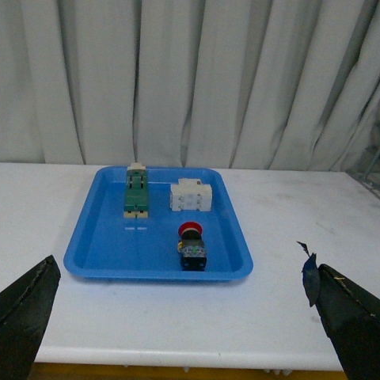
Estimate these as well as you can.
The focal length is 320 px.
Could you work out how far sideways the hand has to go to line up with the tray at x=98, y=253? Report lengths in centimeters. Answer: left 9.3 centimetres
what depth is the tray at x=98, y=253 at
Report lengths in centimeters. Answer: about 49.5 centimetres
